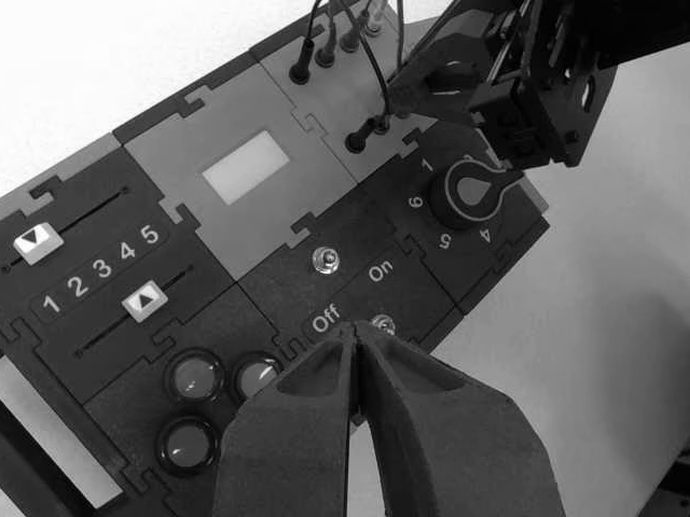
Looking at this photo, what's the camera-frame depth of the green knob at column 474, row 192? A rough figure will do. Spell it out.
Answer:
Thirty centimetres.
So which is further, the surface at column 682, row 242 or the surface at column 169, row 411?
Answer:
The surface at column 682, row 242.
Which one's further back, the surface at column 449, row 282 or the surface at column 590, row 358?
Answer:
The surface at column 590, row 358.
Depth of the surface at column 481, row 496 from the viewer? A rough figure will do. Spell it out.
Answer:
Seven centimetres.
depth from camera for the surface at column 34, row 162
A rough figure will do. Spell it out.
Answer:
Thirty-one centimetres.
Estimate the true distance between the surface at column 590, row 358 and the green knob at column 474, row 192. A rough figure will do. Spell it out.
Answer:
Twenty-four centimetres.
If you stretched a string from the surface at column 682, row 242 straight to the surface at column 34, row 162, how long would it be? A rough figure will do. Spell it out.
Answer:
Sixty centimetres.
